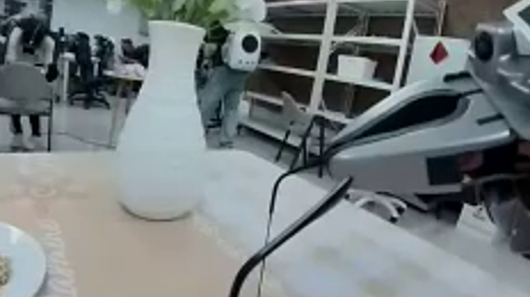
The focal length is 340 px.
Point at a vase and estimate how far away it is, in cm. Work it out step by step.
Pixel: (161, 142)
Edge pixels: (161, 21), (161, 218)
Size in pixels = 218 - 21 = 197 px
Real size ~ 19.8 cm
Distance = focal length * real size / size in pixels = 340 * 19.8 / 197 = 34.2 cm
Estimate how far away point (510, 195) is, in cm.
16.6
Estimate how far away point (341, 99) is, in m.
3.923
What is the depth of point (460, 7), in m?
3.027
